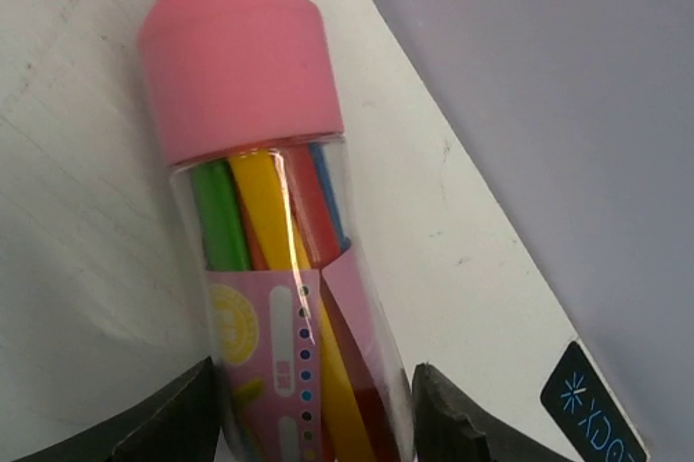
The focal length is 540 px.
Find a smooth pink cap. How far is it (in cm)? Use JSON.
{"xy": [231, 46], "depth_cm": 10.7}
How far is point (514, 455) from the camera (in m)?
0.083
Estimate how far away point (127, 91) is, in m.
0.130
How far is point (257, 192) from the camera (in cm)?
11.3
